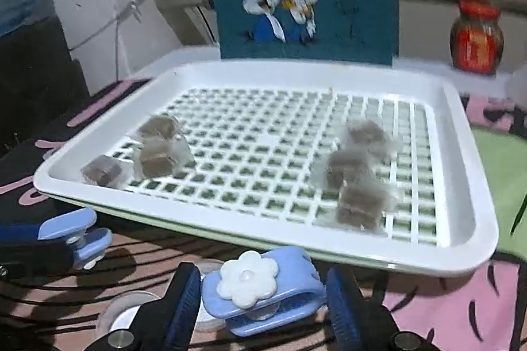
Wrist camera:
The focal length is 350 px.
**Question:** Suppose the image is cut in two down the middle and only the right piece is saved. Is the red-lidded jar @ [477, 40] in the saved piece?
**Answer:** yes

**Question:** Is the arm more likely to bump nearby things while moving the red-lidded jar than while moving the flower-topped blue clip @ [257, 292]?
**Answer:** yes

**Question:** If you stood in front of the camera looking at it, would the red-lidded jar be on your left?
**Answer:** yes

**Question:** Which of the red-lidded jar or the flower-topped blue clip would need the larger backdrop to be photographed in full?
**Answer:** the red-lidded jar

**Question:** Pulled directly away from the camera, would the red-lidded jar lead the way ahead of the flower-topped blue clip?
**Answer:** yes

**Question:** In pixel coordinates where y counts downward from the top row, which of the red-lidded jar or the flower-topped blue clip has the smaller y value?
**Answer:** the red-lidded jar

